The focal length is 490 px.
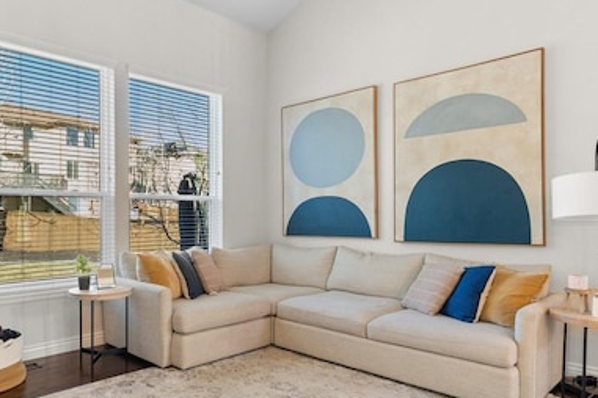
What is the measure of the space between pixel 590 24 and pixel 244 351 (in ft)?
11.6

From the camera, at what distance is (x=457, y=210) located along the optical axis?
167 inches

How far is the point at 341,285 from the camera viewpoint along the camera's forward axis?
4588 mm

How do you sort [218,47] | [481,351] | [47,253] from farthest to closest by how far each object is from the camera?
[218,47] → [47,253] → [481,351]

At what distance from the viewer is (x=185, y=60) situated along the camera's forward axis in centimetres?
492

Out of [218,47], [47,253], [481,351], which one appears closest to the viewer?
[481,351]

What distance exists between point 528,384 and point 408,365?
704mm

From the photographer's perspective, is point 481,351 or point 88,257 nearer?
point 481,351

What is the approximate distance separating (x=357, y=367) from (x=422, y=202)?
1.58 m

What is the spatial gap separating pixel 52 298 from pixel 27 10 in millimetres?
2356

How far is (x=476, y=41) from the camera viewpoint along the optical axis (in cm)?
419

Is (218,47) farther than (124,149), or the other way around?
(218,47)

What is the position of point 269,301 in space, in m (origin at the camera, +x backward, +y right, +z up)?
(-4.22, -0.27, -0.89)

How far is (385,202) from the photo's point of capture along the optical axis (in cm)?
474

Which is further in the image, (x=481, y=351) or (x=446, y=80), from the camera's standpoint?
(x=446, y=80)

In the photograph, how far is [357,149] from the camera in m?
4.90

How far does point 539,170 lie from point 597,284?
0.88 meters

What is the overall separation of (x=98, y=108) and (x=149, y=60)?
0.75m

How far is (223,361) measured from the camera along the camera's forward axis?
149 inches

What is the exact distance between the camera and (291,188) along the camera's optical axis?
5466mm

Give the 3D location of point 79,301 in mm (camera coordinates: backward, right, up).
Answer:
(-3952, -1875, -876)

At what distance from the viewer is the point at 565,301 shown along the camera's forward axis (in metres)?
3.51

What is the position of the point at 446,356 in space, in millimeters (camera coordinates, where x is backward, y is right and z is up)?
(-3255, 933, -1018)
